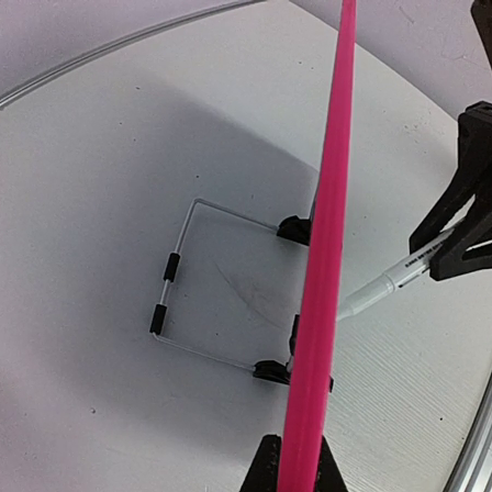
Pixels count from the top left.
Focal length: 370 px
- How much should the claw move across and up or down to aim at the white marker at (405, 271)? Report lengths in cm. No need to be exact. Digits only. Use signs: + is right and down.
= (5, -2)
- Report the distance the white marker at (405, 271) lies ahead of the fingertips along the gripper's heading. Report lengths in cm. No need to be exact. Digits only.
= 7
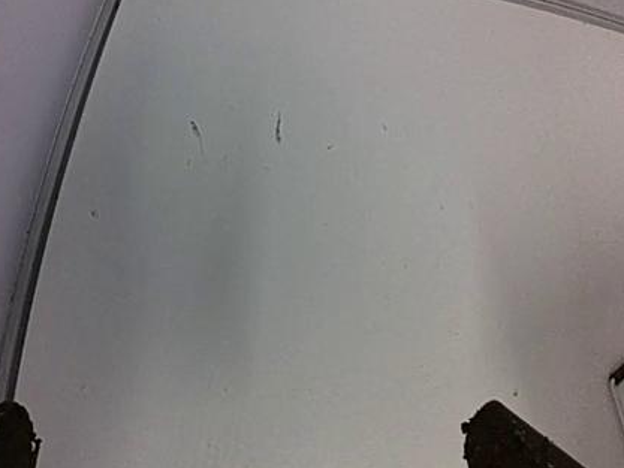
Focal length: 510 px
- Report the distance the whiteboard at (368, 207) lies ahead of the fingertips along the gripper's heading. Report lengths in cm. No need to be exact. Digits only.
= 25
